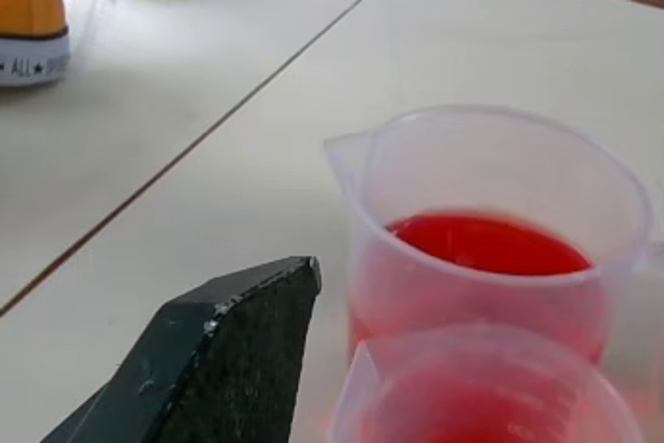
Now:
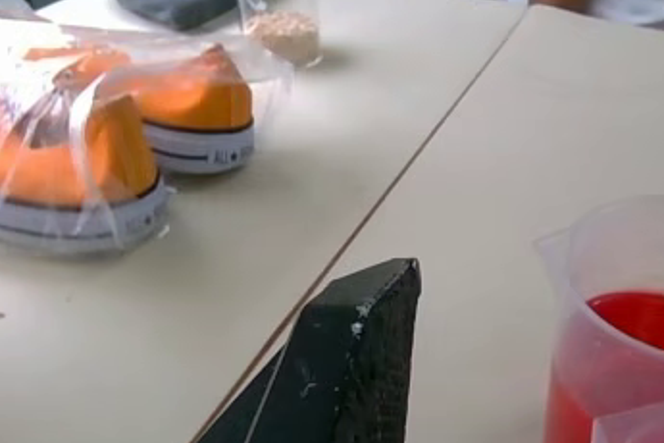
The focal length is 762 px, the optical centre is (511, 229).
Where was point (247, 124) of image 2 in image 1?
[57, 33]
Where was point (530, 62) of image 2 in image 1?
[406, 1]
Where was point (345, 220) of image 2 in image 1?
[164, 145]
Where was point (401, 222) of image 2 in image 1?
[230, 151]
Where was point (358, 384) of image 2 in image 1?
on the gripper
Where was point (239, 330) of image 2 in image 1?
[10, 256]
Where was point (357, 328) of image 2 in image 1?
on the gripper
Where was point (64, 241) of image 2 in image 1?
out of view
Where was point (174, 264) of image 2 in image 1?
out of view
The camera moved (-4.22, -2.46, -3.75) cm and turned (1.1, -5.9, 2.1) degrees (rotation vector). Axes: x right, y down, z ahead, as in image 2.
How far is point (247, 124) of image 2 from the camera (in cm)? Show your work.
Match in image 1: (57, 33)
Lens distortion: too large to triangulate
Estimated depth ≈ 45.9 cm
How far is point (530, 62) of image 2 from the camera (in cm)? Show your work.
Match in image 1: (406, 1)
Lens distortion: small
Without the rotation = (406, 1) rotated by (-1.1, 5.9, -2.1) degrees = (478, 21)
Parallax in x = 478 − 530 = -52 px
Pixels from centre = 478 − 511 = -33 px
Depth = (focal length × move right − pixels from centre × move ahead) / parallax = (762 × (-4.22) − (-33) × (-3.75)) / (-52) = (-3215.64 − 123.75) / (-52) = -3339.39 / (-52) = 64.2 cm
